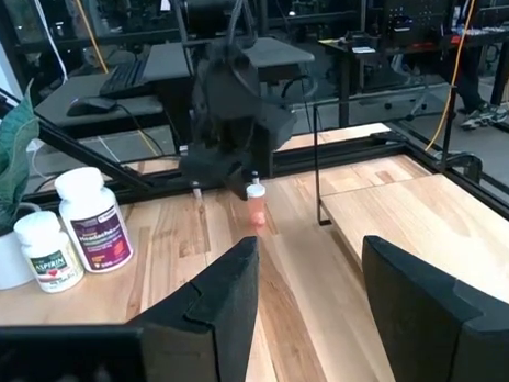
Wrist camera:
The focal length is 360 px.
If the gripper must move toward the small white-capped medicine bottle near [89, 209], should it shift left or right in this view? Left
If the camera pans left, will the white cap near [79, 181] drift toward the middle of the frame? Yes
